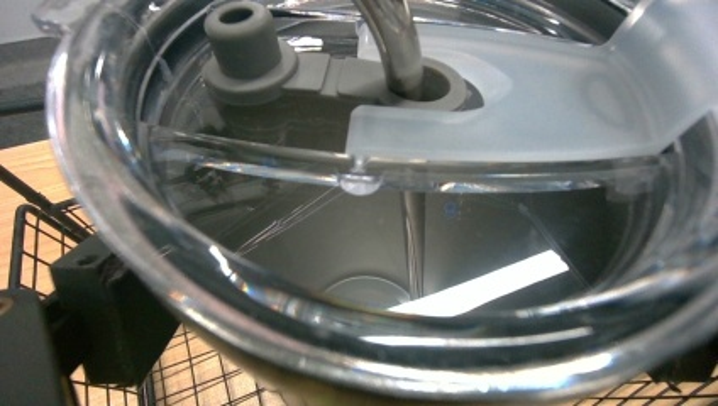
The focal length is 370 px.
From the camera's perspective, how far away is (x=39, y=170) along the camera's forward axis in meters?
0.24

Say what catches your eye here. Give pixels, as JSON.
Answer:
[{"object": "steel tumbler", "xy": [373, 254]}]
